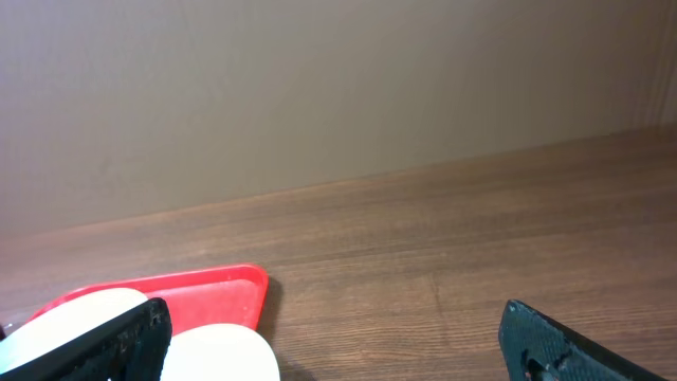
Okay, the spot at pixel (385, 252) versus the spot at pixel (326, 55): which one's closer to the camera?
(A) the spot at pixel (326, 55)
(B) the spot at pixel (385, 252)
(B) the spot at pixel (385, 252)
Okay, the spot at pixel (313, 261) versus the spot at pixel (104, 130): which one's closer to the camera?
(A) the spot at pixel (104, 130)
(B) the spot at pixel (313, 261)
(B) the spot at pixel (313, 261)
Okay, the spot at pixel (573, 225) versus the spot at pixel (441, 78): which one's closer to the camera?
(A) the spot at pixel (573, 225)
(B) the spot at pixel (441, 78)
(A) the spot at pixel (573, 225)
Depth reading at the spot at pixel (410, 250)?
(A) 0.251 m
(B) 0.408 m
(B) 0.408 m
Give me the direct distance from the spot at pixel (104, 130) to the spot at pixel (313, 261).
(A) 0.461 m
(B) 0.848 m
(A) 0.461 m
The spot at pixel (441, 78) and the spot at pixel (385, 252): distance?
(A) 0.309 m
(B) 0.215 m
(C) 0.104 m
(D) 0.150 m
(A) 0.309 m
